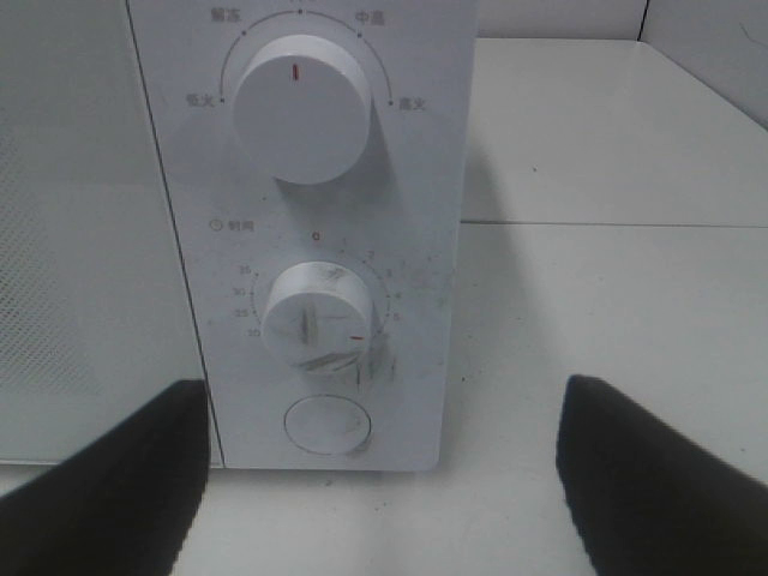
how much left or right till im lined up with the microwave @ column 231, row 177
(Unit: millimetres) left 46
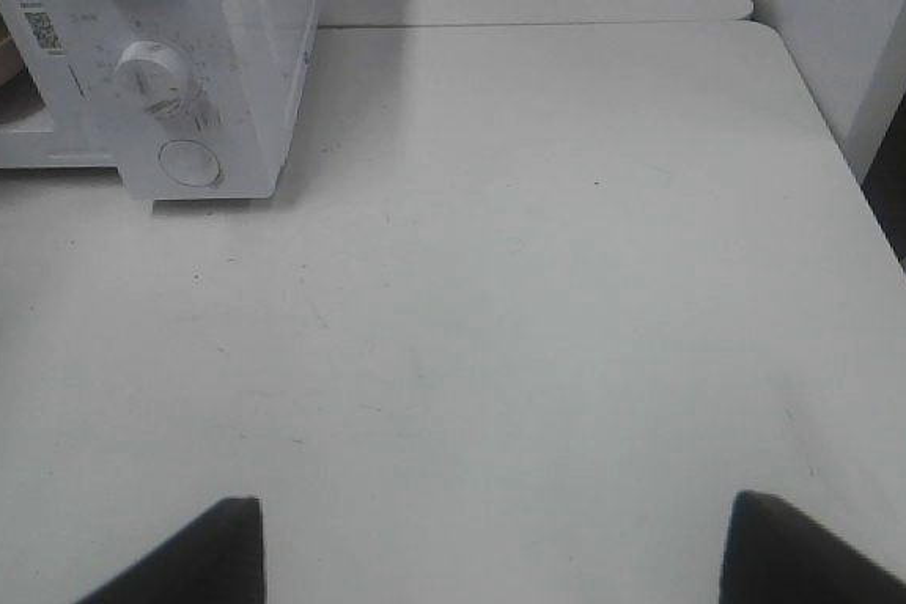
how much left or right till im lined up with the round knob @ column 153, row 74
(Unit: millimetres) left 176
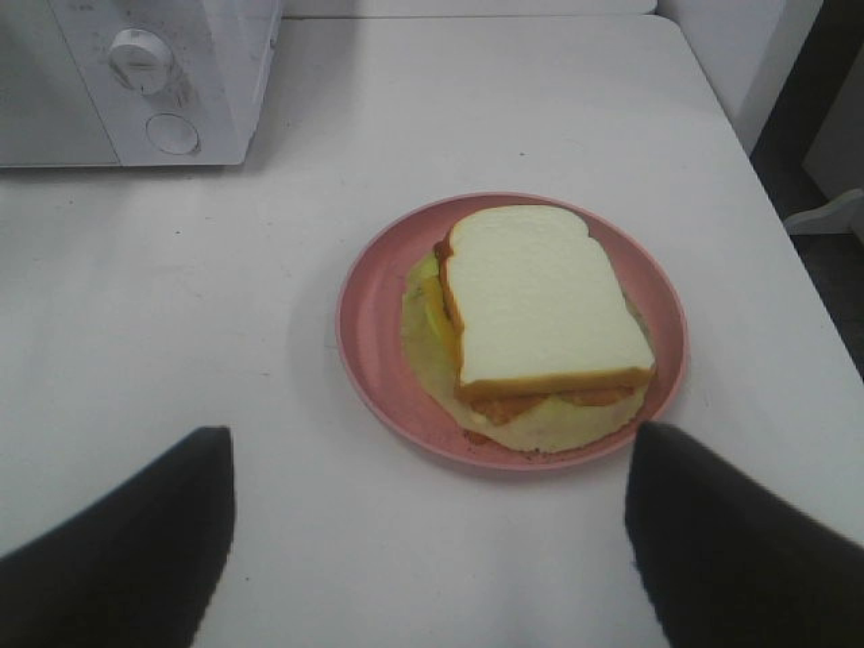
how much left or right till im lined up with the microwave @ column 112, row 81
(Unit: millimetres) left 204
